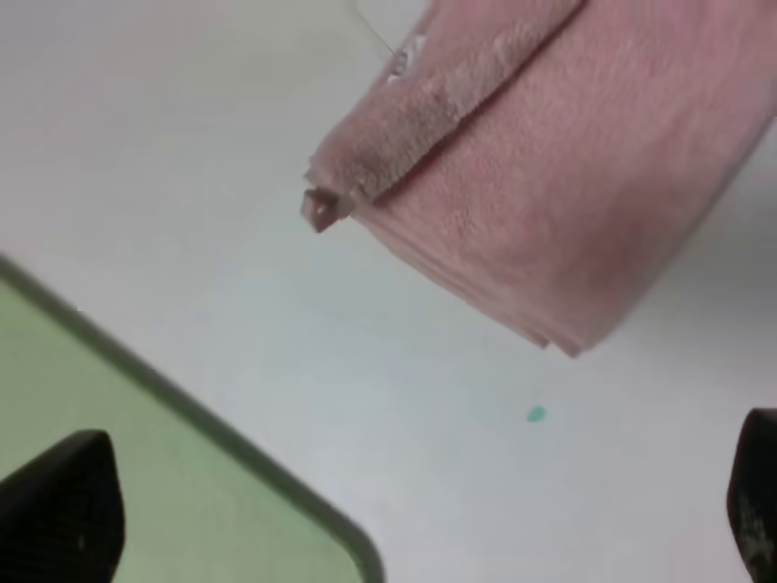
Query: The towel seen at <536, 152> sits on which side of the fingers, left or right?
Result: right
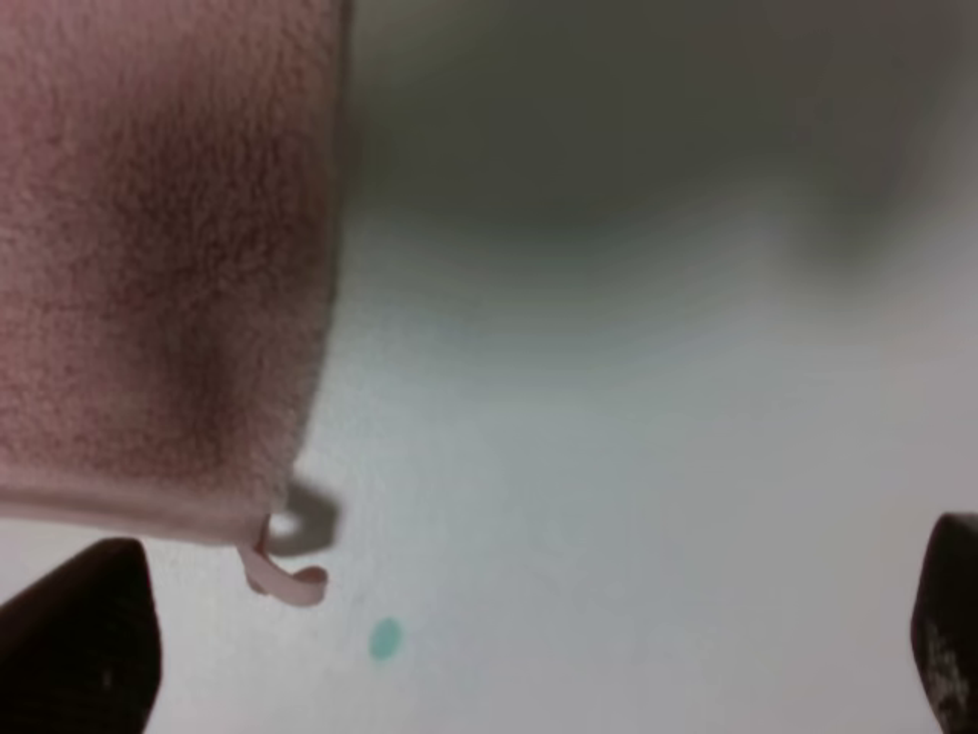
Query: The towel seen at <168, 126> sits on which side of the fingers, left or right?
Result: left
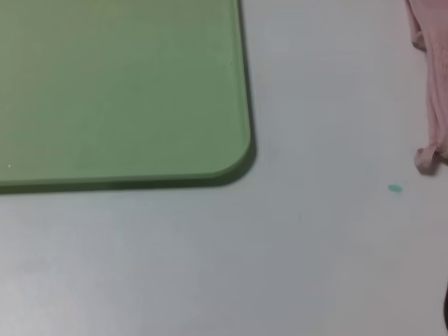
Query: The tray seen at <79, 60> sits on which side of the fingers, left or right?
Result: left
